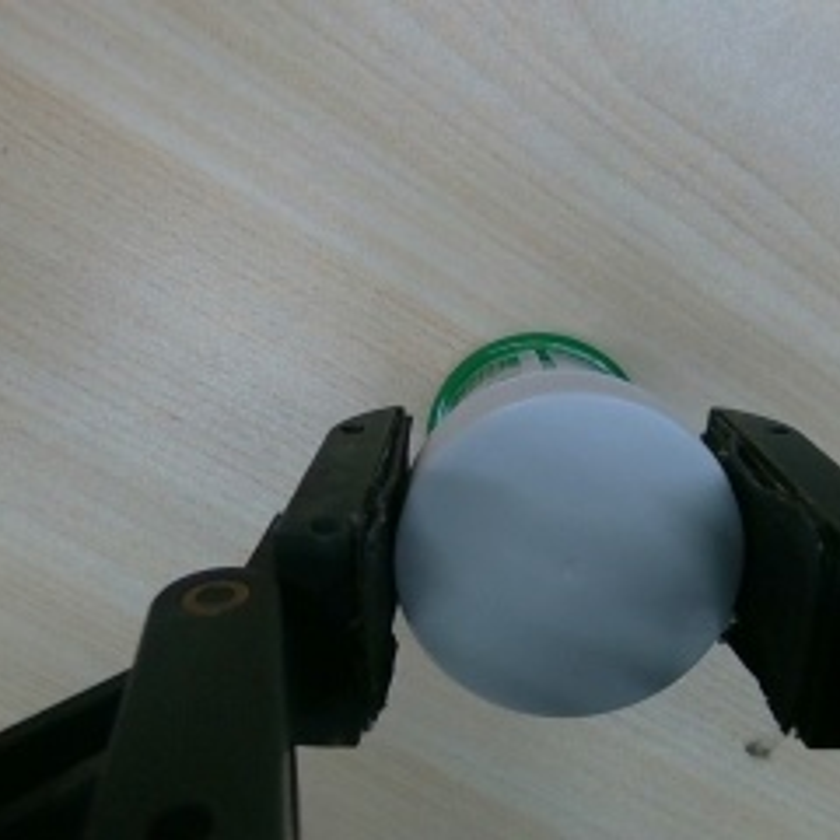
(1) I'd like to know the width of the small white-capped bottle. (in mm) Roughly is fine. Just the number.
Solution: 37
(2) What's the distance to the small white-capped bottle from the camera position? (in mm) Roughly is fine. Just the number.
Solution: 80
